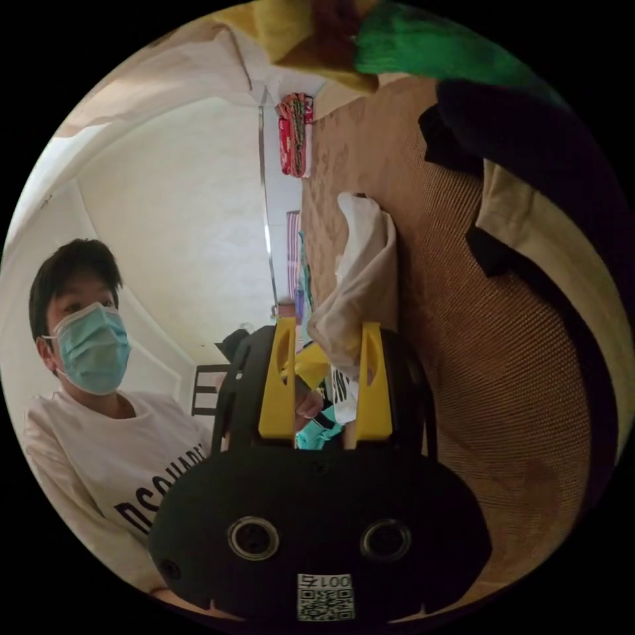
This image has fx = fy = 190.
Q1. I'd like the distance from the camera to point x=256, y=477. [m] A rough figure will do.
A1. 0.04 m

